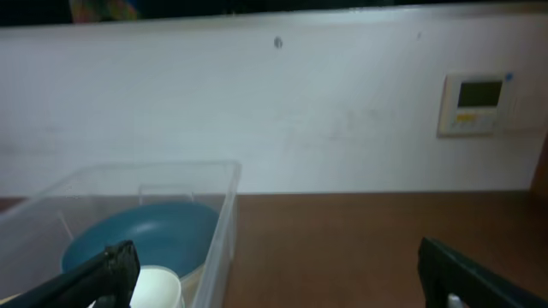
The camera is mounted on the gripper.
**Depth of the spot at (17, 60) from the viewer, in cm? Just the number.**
58.4

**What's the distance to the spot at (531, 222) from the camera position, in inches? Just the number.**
19.7

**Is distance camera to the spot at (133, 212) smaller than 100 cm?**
Yes

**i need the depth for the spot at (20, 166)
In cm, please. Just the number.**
66.7

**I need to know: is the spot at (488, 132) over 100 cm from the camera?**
No

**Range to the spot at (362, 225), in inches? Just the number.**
20.3

